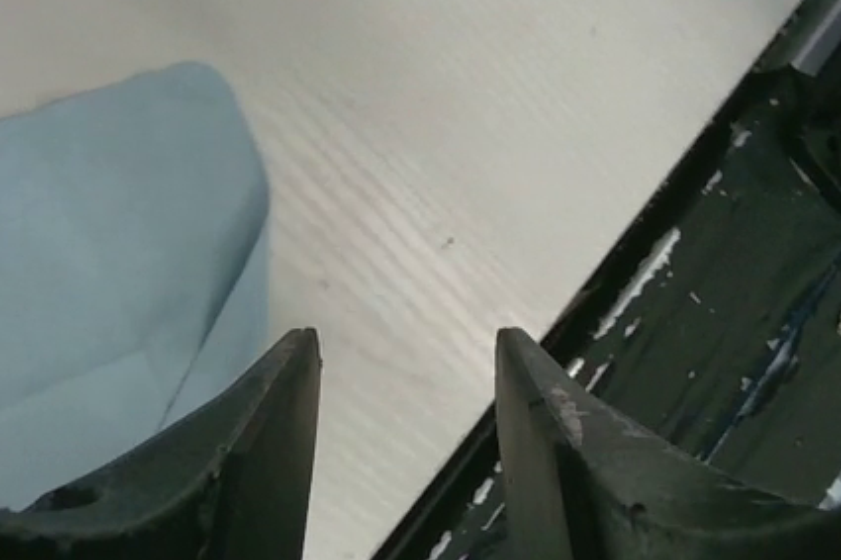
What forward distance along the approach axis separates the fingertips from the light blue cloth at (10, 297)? 3.5 cm
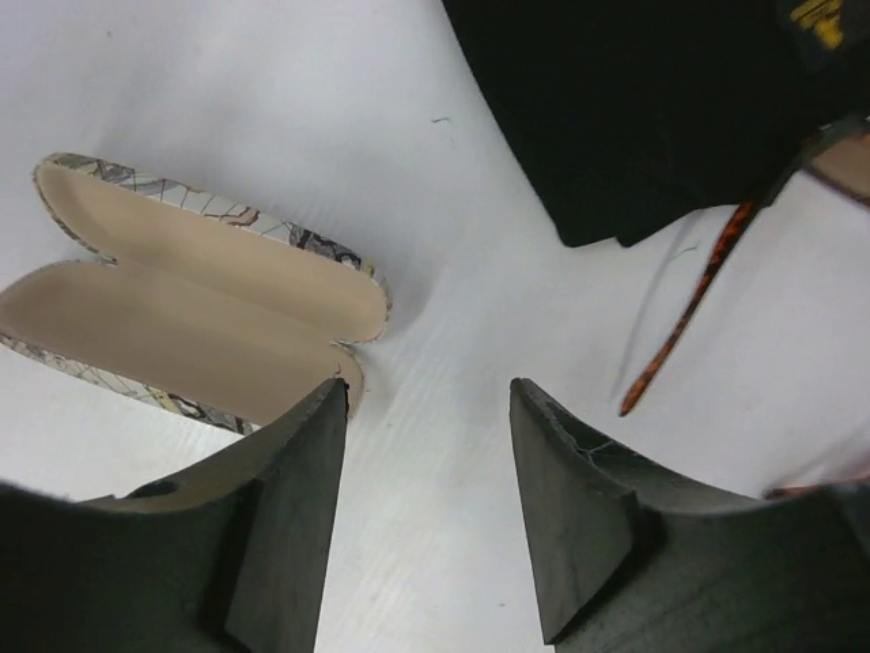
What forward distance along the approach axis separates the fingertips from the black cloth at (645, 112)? 14.3 cm
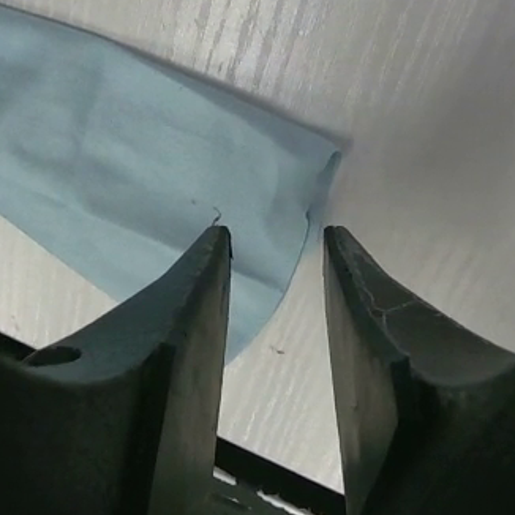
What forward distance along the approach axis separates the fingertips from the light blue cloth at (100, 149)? 3.6 cm
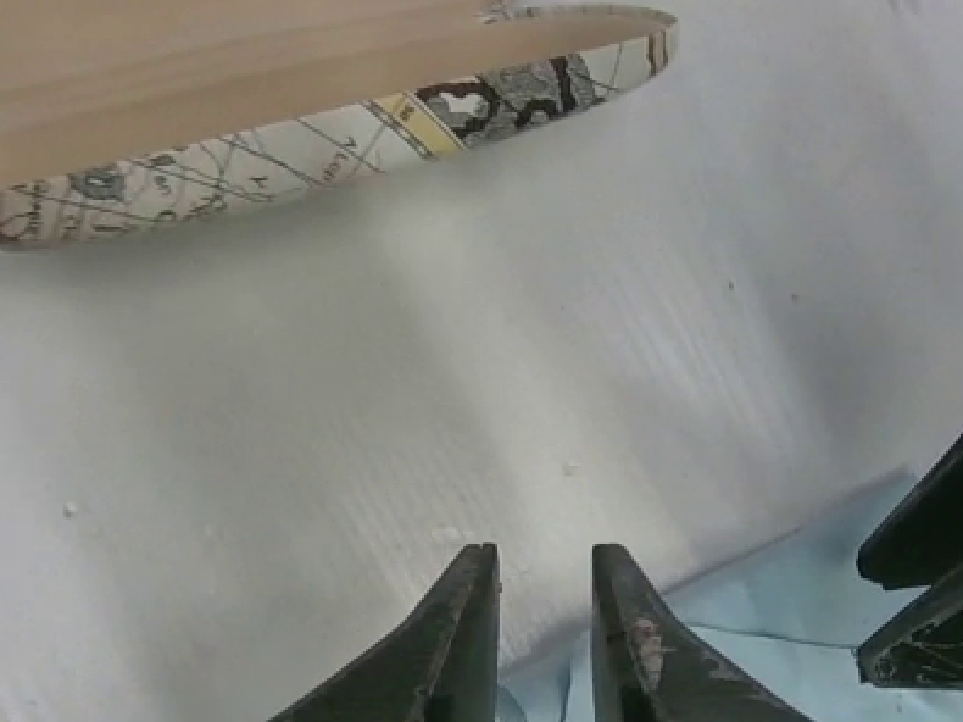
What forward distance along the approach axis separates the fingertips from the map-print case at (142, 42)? 10.9 cm
